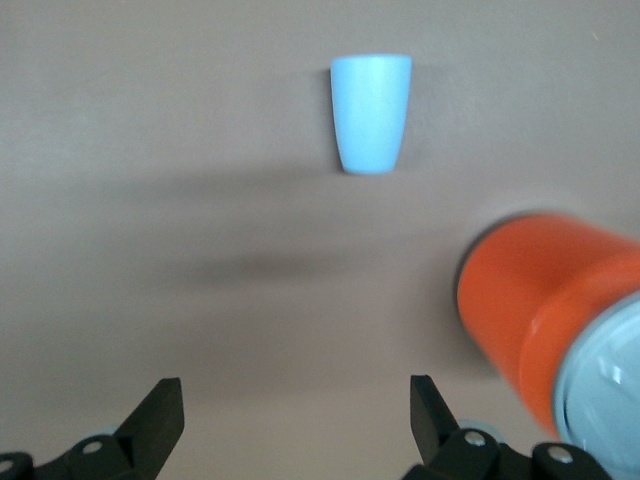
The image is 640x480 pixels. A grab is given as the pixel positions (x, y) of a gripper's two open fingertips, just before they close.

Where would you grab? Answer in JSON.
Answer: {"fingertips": [[324, 119], [414, 118]]}

